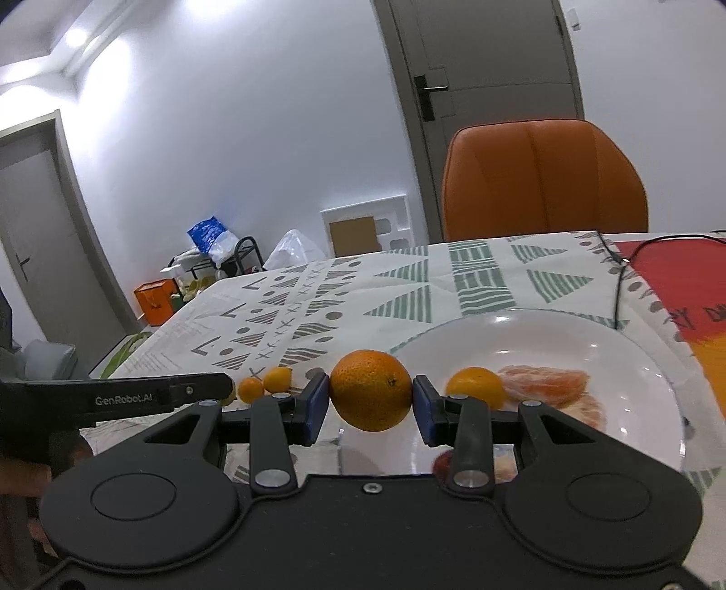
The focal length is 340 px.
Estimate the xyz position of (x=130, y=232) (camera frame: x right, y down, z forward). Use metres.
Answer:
(-1.876, -0.520, 2.095)

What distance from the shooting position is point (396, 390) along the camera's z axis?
0.12 m

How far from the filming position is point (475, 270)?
1.279 ft

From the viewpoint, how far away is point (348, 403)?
0.409ft

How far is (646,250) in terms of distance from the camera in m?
0.35

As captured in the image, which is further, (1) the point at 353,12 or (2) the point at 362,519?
(1) the point at 353,12

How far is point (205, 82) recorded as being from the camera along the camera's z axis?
1.47 meters

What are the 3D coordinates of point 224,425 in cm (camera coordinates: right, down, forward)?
(-4.1, 3.4, 8.2)

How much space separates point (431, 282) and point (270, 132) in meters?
1.60

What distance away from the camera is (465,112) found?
4.508 ft

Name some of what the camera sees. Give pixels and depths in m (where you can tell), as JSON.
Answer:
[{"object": "grey door", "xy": [490, 68], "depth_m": 1.234}, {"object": "orange chair", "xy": [545, 182], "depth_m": 0.646}, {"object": "bench", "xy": [318, 291], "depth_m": 0.449}, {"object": "white plate", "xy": [590, 336], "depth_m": 0.207}, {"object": "red mat", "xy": [681, 272]}, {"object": "black cable", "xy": [620, 282]}]

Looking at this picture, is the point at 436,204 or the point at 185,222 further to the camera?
the point at 185,222

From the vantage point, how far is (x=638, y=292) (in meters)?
0.26

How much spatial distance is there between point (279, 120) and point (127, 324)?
2100 millimetres

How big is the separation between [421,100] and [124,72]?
2.04 m

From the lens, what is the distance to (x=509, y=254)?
41.6 cm

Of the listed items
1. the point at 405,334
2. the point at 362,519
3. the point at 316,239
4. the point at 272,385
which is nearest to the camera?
the point at 362,519

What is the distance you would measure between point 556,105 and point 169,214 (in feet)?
7.86
